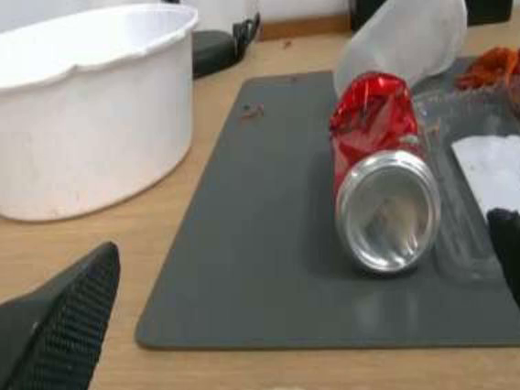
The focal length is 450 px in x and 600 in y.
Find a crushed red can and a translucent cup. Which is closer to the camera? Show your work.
Crushed red can: pixel (384, 170), depth ≈ 22.9 cm
Translucent cup: pixel (402, 26), depth ≈ 43.7 cm
Compare the depths: 22.9 < 43.7
Closer to the camera: crushed red can
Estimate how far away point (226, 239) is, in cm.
30.1
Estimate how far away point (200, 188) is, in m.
0.364
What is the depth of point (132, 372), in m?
0.224
